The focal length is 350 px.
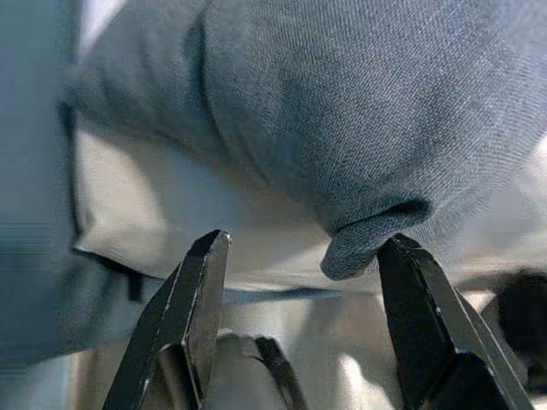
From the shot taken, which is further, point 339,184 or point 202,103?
point 202,103

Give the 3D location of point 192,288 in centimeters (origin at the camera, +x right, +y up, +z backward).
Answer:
(-1.9, -2.0, -7.8)

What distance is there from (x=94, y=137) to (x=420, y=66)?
0.193 m

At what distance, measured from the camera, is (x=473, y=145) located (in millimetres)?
85

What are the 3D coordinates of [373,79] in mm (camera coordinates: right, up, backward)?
(25, 31, -90)

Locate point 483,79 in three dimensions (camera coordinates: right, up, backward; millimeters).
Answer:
(51, 30, -85)

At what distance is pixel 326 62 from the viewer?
0.094m

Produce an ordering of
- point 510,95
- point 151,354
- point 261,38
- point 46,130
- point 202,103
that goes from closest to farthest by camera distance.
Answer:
1. point 151,354
2. point 510,95
3. point 261,38
4. point 202,103
5. point 46,130

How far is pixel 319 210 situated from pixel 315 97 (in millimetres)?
33

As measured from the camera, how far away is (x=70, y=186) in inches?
9.13

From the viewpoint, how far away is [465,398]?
0.064 metres

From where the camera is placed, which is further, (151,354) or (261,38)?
(261,38)

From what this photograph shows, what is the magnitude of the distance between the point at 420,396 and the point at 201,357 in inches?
1.89

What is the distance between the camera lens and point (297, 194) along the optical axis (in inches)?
4.51

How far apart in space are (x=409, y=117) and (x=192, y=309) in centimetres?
7.0

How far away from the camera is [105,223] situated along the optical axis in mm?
235

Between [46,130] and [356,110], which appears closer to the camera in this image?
[356,110]

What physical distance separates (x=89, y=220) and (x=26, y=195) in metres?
0.046

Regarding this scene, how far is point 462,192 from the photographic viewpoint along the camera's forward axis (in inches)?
3.74

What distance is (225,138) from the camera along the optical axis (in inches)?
5.47

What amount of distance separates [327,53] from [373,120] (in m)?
0.023

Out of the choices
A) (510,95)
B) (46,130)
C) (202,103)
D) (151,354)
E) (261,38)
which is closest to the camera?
(151,354)

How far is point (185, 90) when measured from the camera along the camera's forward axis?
0.467 ft
